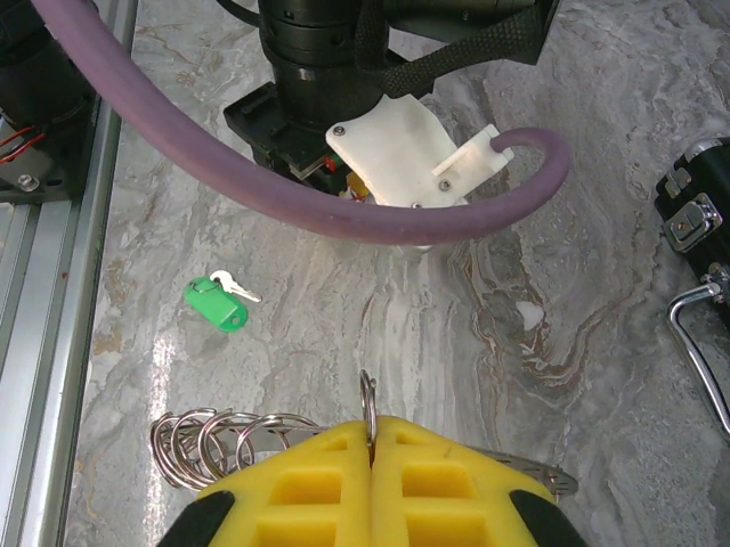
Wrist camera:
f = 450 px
Along the viewing direction, how far away is the metal handle at 708,291 in inches? Somewhere near 11.4 in.
How wide do my fingers need to spread to hold the green key in inches? It's about 0.8 in across.
Measure how far the metal handle at 708,291 and the green key at 217,304 are from each other. (Unit: inches) It comes to 12.8 in.
How far away does the green key sit from the point where this was shot in inches? It's about 11.7 in away.
